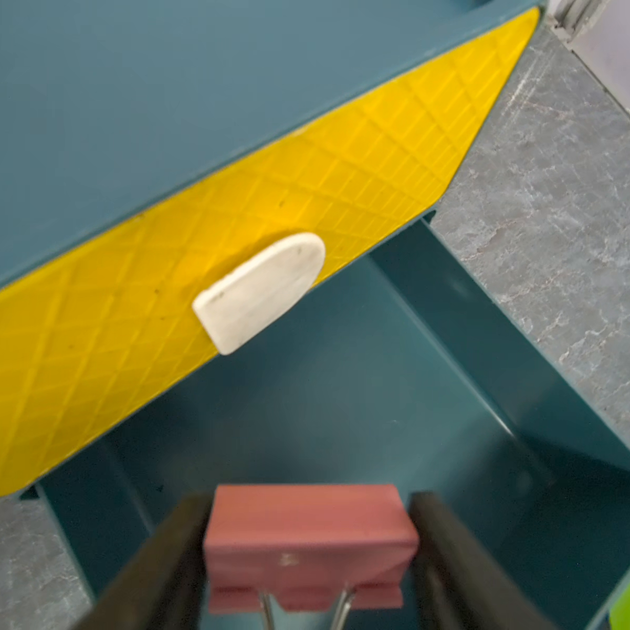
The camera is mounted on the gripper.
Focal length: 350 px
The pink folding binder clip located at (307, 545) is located 2.2 cm from the end effector's fingertips.
